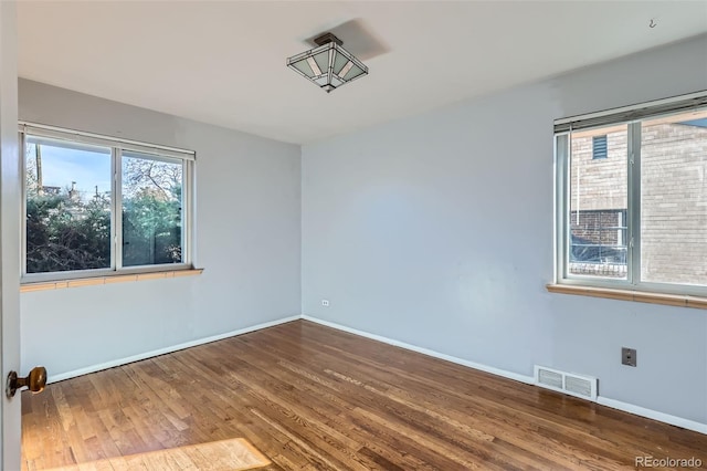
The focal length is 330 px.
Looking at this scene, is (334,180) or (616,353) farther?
(334,180)

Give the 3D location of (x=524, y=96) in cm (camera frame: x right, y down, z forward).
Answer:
(144, -117, 277)

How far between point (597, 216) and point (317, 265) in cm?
319

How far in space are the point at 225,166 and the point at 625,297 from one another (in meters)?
3.99

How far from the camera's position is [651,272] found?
2.34 m

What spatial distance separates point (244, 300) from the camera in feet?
13.5

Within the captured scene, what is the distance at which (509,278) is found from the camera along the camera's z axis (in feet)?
9.45

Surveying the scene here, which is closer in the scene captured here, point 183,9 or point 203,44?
point 183,9

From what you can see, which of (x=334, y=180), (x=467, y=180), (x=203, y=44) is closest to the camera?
(x=203, y=44)

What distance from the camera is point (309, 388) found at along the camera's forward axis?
2676 millimetres

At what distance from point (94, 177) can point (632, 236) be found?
4.54m

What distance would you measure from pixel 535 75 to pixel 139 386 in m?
4.07

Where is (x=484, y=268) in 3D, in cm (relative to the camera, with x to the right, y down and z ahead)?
(121, 30, 304)

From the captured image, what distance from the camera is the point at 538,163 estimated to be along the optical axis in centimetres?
271

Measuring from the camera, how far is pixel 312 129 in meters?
4.00

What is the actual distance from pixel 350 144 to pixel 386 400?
115 inches

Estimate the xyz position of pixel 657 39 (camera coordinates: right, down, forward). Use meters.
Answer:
(1.94, -1.25, 2.09)

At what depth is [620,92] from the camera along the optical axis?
7.74 ft

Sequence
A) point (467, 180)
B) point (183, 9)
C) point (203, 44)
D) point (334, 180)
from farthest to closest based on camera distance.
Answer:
point (334, 180) > point (467, 180) > point (203, 44) > point (183, 9)

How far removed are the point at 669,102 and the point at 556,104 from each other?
0.67 metres

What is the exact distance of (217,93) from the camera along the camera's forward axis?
9.55ft

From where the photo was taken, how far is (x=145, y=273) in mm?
3316

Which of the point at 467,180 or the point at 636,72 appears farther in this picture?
the point at 467,180
